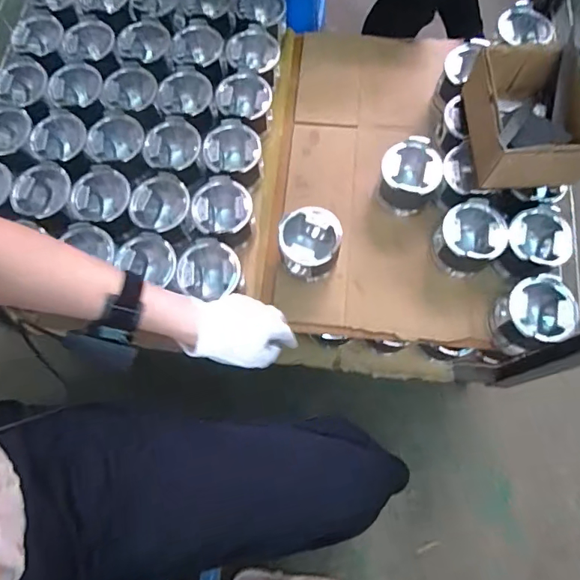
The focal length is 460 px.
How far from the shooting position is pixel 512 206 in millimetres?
748

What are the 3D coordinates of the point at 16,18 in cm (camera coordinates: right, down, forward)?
(-51.1, -50.7, 86.6)

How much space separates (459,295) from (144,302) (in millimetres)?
548

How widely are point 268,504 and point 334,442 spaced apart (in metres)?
0.099

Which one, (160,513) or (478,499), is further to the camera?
(478,499)

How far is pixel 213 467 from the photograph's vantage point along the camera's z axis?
19.08 inches

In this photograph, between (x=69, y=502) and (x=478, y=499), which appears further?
(x=478, y=499)

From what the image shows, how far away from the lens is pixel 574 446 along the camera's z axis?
980mm

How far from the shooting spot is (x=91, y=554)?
16.57 inches

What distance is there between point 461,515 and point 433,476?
90mm

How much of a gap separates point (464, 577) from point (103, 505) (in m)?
0.818

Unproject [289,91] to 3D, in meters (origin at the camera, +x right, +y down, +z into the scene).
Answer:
(-0.001, -0.395, 0.920)

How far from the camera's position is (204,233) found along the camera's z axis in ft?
2.417

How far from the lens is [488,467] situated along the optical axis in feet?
3.300

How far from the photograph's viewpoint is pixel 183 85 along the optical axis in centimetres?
84.9

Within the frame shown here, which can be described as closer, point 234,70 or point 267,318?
point 267,318

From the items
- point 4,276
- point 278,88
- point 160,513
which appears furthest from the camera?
point 278,88

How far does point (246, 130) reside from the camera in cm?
79.9

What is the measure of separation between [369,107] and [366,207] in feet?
0.739

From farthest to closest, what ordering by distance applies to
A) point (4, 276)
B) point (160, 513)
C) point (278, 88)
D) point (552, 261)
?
point (278, 88)
point (552, 261)
point (160, 513)
point (4, 276)

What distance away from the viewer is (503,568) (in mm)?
933

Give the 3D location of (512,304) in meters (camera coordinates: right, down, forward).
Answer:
(0.333, 0.022, 0.693)

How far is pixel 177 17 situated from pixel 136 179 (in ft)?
1.197
